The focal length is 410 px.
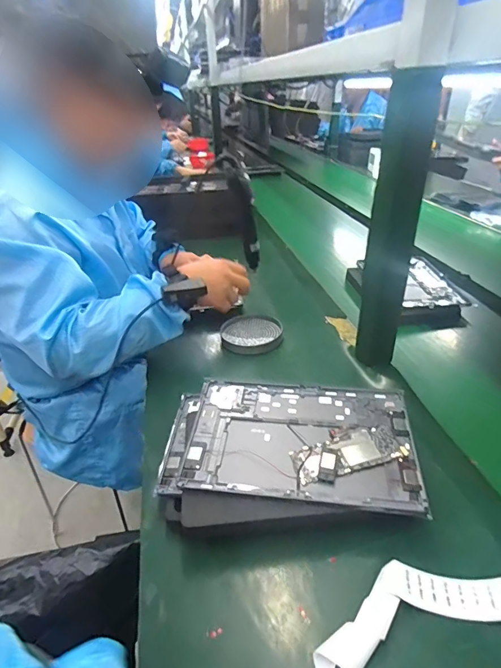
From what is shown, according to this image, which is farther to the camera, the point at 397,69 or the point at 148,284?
the point at 148,284

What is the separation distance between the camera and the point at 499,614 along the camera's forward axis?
0.347 meters

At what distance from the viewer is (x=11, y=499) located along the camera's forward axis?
132.9cm

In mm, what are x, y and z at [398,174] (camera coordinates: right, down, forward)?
(187, -202, 517)

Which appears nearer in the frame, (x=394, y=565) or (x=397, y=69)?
(x=394, y=565)

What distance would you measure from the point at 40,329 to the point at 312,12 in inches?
85.08

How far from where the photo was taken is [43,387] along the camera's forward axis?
0.829 metres

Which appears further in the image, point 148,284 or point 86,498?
point 86,498

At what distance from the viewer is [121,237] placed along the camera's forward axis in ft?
2.864

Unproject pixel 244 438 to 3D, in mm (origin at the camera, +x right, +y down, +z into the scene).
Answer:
(-7, 124, 483)

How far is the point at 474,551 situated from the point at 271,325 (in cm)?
46.4

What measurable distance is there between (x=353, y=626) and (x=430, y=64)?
0.562m

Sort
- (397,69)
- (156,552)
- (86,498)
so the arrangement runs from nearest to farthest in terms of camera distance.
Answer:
1. (156,552)
2. (397,69)
3. (86,498)

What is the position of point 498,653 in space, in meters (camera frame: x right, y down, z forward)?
(0.199, 0.256, 0.327)

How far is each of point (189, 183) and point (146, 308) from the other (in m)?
0.837

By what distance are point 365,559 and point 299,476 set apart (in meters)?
0.100

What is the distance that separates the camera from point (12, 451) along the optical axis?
4.841 feet

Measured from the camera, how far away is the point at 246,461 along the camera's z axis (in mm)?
455

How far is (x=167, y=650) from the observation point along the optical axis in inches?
13.78

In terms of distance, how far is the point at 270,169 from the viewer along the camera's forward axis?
2.031 metres

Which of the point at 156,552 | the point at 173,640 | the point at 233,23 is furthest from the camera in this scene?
the point at 233,23

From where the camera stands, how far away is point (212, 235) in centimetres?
121.3

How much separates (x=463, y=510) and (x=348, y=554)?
142mm
